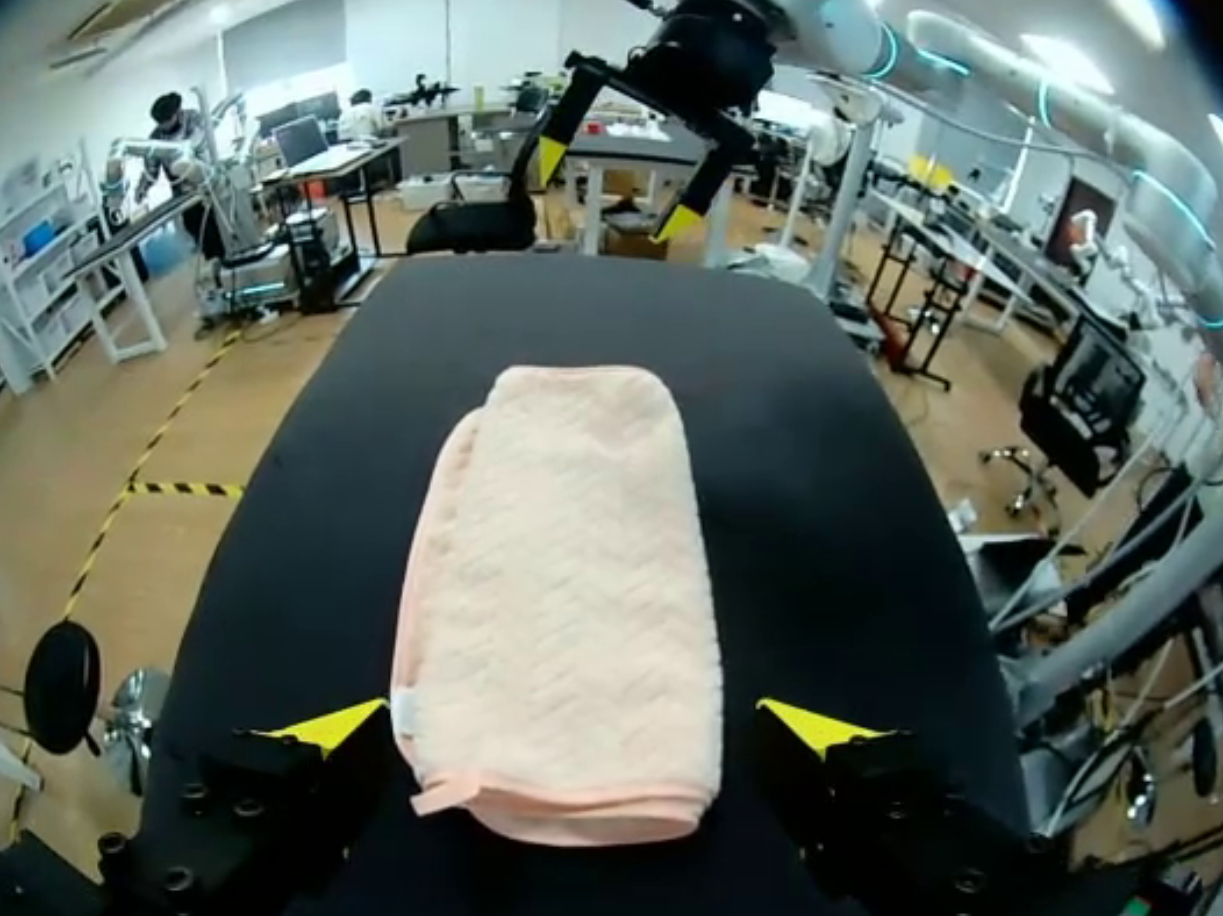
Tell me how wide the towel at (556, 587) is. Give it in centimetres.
About 20.8 centimetres, judging by the image.
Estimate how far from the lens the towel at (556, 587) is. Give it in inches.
12.3 inches, roughly.
